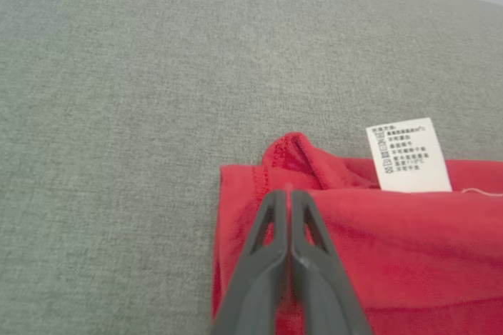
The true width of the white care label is 2.7 centimeters.
